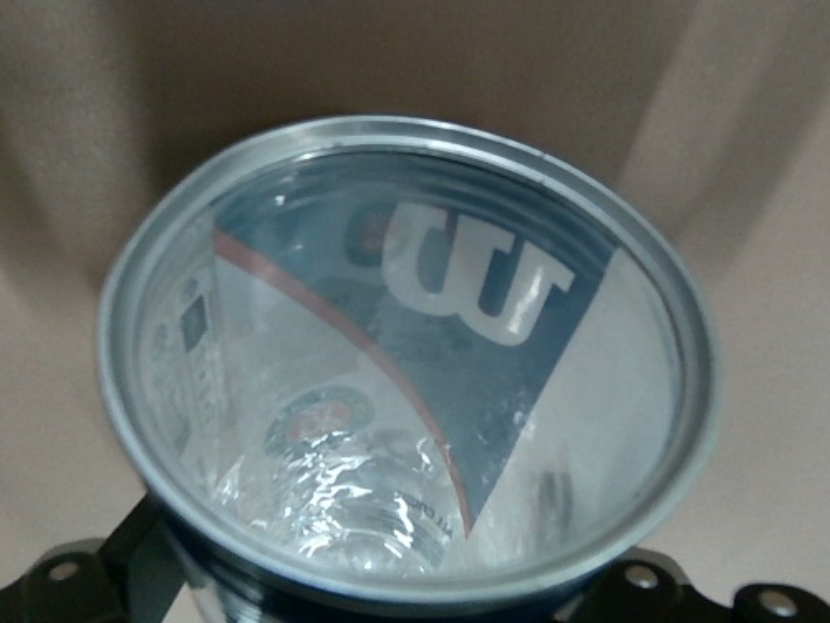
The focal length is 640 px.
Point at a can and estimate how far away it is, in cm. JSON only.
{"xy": [410, 362], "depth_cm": 15.2}
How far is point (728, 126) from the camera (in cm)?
11.3
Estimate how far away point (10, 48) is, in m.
0.095
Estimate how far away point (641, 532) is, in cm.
8.2
